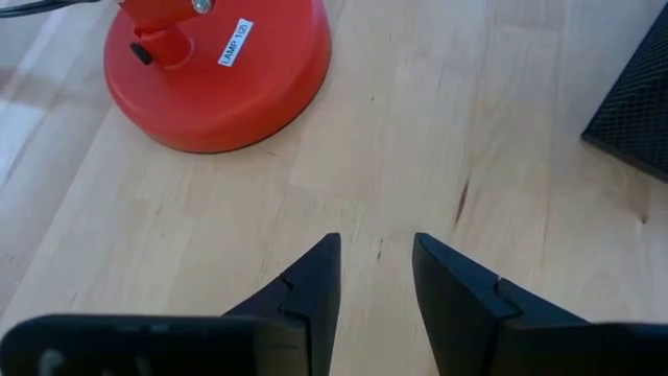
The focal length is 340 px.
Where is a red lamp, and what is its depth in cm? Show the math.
Location: (216, 66)
Edges: (105, 76), (324, 76)
Apparent size = 324 - 105 = 219 px
Real size ≈ 13.5 cm
Distance from the camera = focal length × real size / apparent size = 340 × 13.5 / 219 = 21.0 cm
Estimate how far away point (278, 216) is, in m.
0.19
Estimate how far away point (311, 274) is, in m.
0.08
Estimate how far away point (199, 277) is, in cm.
18.4
